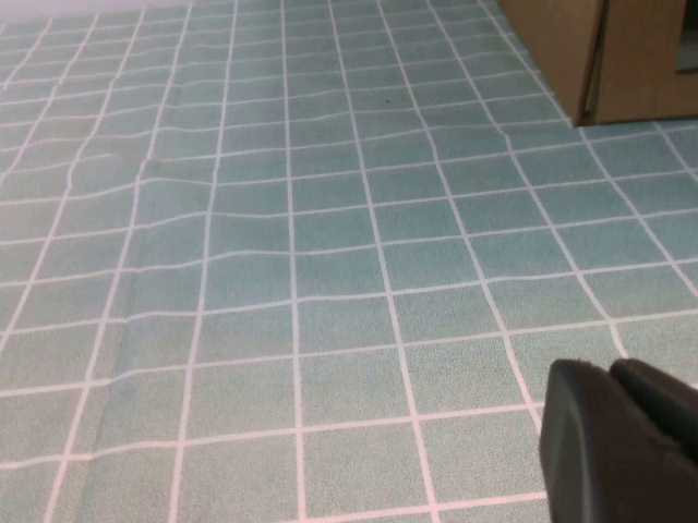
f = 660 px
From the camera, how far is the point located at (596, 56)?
Approx. 420 mm.
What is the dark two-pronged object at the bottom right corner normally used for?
It looks like a robot gripper, which is used for grasping and holding objects.
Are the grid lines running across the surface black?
No, they are pale pinkish-white.
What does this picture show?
A greenish surface with a grid of pale lines stretches away from the camera, with a brown boxy object at the top right and dark gripper-like fingers at the bottom right.
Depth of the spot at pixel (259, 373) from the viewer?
Approx. 304 mm.
